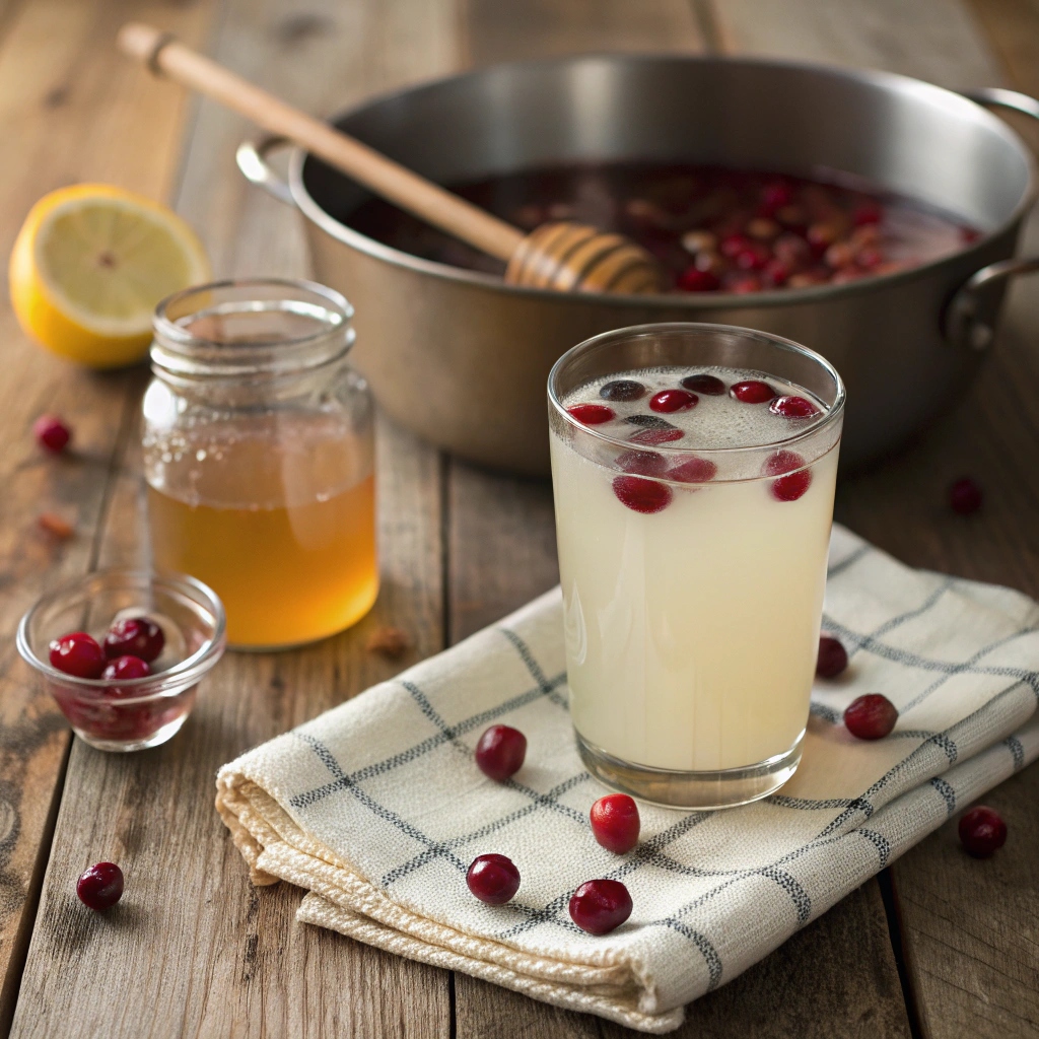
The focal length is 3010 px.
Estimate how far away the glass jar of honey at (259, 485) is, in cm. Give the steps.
Endpoints: (252, 279), (264, 648)
Real span ≈ 11.7 cm
Span in pixels = sqrt((264 - 252)^2 + (648 - 279)^2) = 369 px
Depth = focal length * real span / span in pixels = 3010 * 11.7 / 369 = 95.4 cm
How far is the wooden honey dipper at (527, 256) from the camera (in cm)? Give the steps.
Endpoints: (118, 45), (661, 287)
Real span ≈ 21.1 cm
Span in pixels = sqrt((661 - 118)^2 + (287 - 45)^2) = 594 px
Depth = focal length * real span / span in pixels = 3010 * 21.1 / 594 = 106.9 cm
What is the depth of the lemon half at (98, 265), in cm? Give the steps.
Endpoints: (10, 275), (210, 275)
Real span ≈ 7.5 cm
Span in pixels = 210 - 10 = 200 px
Depth = focal length * real span / span in pixels = 3010 * 7.5 / 200 = 112.9 cm
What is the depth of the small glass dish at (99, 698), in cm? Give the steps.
Endpoints: (16, 646), (225, 646)
Real span ≈ 6.5 cm
Span in pixels = 225 - 16 = 209 px
Depth = focal length * real span / span in pixels = 3010 * 6.5 / 209 = 93.6 cm
